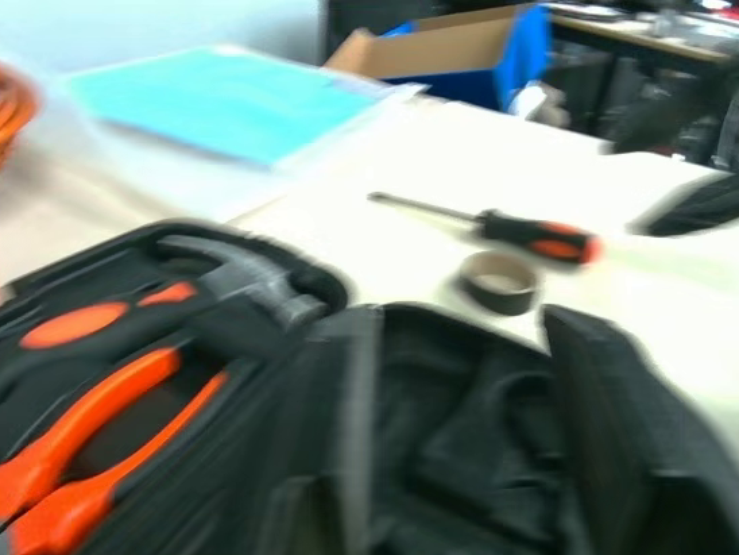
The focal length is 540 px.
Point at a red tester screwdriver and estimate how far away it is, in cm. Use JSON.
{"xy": [556, 241], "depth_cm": 38.1}
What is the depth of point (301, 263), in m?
0.29
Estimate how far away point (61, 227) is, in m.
0.32
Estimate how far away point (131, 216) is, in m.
0.34
